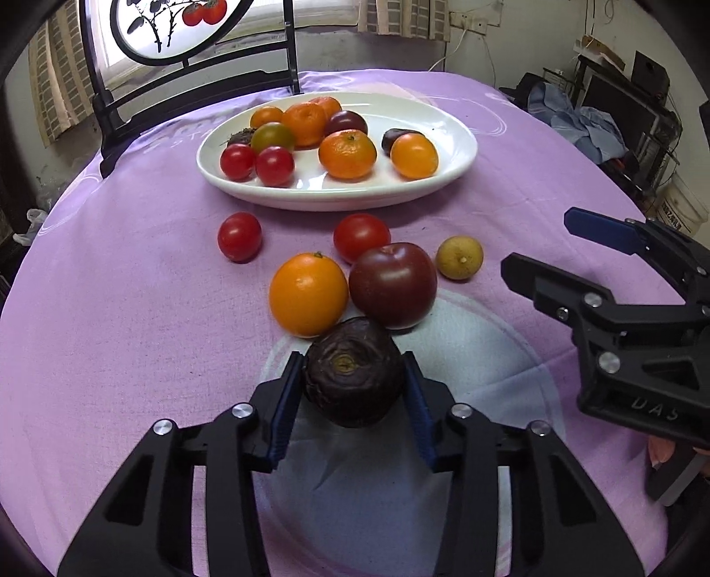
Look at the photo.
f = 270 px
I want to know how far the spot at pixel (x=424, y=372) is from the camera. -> Roughly 0.124m.
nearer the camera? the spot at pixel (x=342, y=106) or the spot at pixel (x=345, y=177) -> The spot at pixel (x=345, y=177).
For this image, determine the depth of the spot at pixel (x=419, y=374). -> Roughly 0.099m.
